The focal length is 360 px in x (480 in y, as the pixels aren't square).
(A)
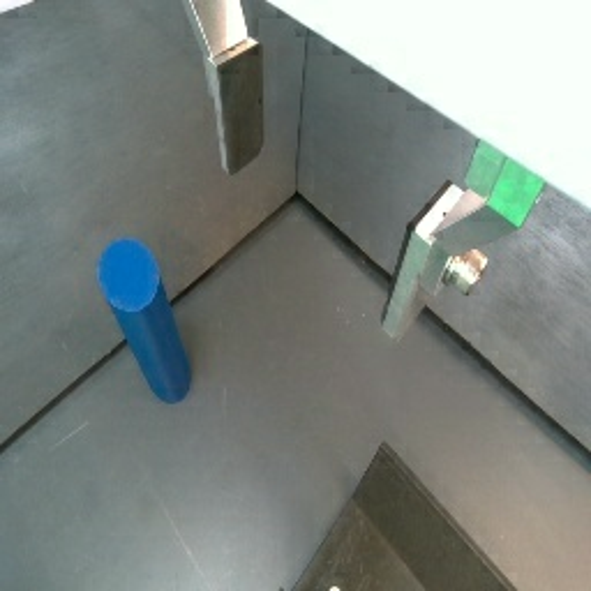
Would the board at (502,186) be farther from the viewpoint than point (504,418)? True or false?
false
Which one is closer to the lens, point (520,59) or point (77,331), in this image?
point (520,59)
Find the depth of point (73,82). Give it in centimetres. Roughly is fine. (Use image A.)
~29cm
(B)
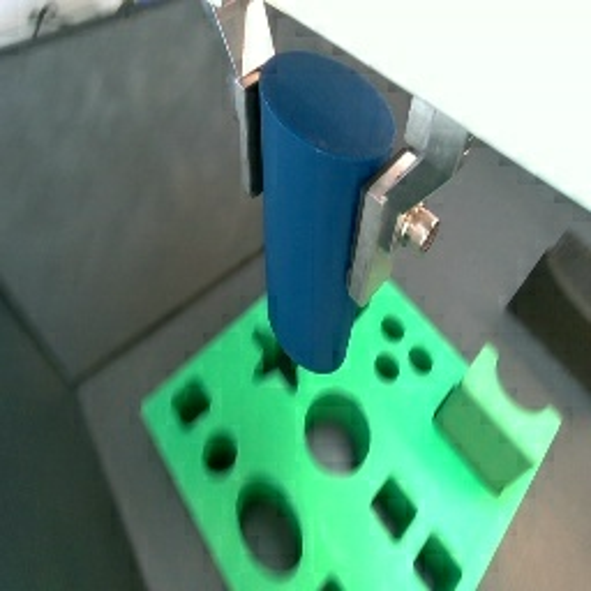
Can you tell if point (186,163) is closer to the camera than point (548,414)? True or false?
false
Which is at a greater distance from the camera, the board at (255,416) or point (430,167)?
the board at (255,416)
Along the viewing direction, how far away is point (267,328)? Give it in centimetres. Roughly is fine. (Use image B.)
~32cm
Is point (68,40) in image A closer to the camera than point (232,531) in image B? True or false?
false
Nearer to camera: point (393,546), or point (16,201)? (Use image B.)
point (393,546)
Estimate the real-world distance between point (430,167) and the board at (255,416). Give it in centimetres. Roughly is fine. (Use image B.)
~22cm
